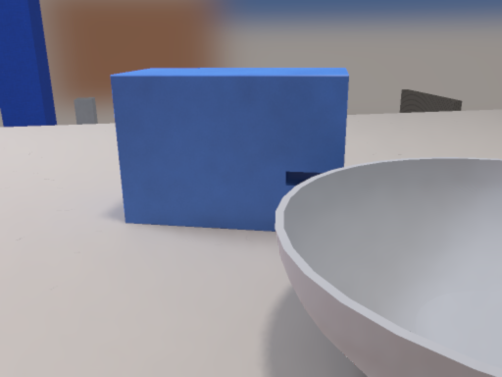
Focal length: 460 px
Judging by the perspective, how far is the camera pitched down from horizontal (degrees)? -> About 18 degrees
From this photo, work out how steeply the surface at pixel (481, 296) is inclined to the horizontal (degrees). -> About 0 degrees
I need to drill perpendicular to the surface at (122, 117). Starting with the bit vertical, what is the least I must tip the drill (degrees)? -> About 90 degrees
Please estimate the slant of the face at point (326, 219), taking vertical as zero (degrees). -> About 25 degrees
